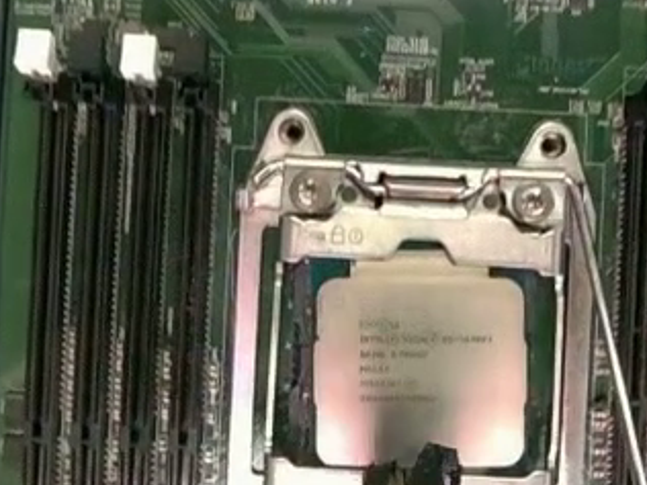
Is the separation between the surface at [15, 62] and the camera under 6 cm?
No.

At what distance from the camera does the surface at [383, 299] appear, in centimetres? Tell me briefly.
Looking through the camera, the surface at [383, 299] is about 16.8 cm away.

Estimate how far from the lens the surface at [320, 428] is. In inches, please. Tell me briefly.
Along the camera's viewing axis, the surface at [320, 428] is 6.7 in out.

